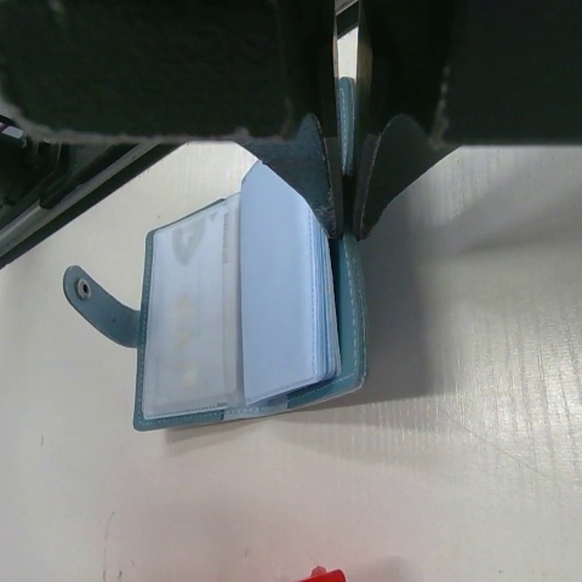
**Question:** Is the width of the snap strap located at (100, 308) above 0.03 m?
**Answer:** no

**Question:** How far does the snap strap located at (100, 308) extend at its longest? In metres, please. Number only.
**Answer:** 0.042

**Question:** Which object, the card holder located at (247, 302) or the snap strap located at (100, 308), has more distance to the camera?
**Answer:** snap strap

